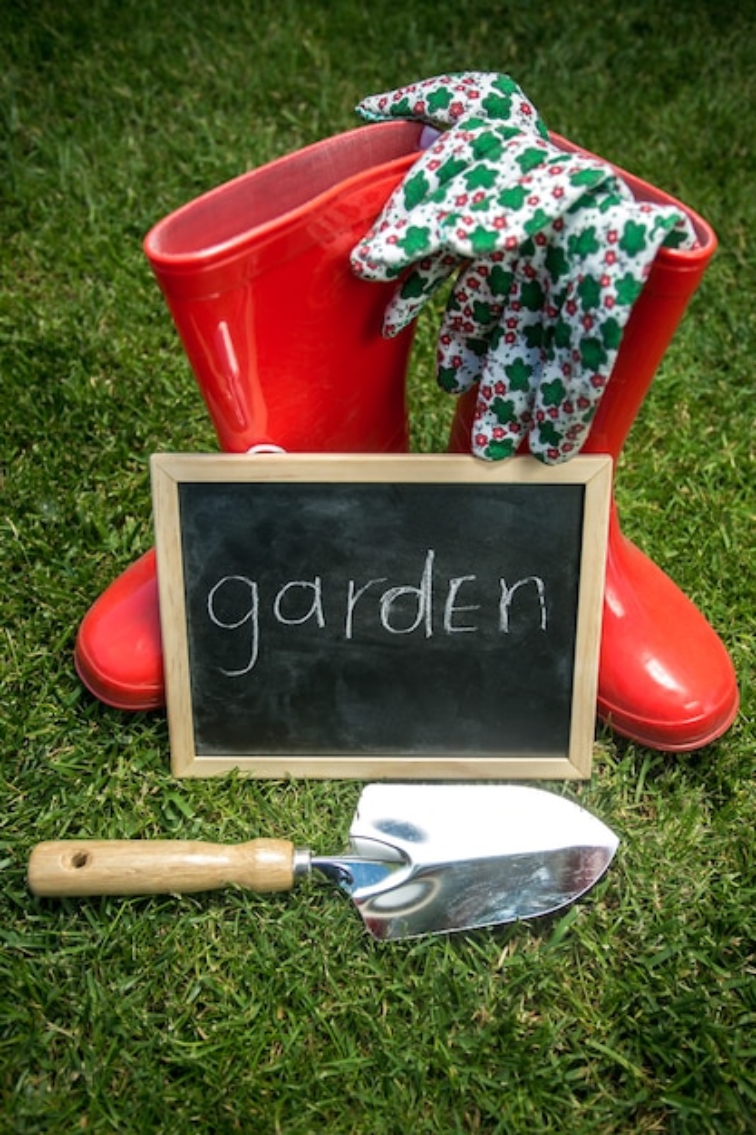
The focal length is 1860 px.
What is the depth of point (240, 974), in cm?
92.8
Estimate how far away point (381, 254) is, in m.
0.86
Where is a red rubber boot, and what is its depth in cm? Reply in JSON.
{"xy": [640, 601], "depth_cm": 101.1}
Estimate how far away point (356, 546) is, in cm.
95.8
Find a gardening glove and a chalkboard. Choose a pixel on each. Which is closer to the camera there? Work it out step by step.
Gardening glove: at (512, 260), depth ≈ 87.5 cm
Chalkboard: at (381, 613), depth ≈ 96.9 cm
Compare the depths: 87.5 < 96.9
Closer to the camera: gardening glove
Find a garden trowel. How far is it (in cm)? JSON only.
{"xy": [383, 860], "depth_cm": 94.4}
